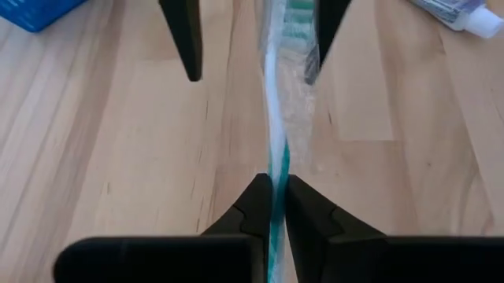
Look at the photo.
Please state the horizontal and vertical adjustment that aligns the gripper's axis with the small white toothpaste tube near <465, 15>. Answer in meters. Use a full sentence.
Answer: The sideways and vertical offset from the gripper's axis to the small white toothpaste tube near <465, 15> is 0.159 m right and 0.083 m up.
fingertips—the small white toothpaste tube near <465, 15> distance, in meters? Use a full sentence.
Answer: The gap from the gripper tips to the small white toothpaste tube near <465, 15> is around 0.222 m.
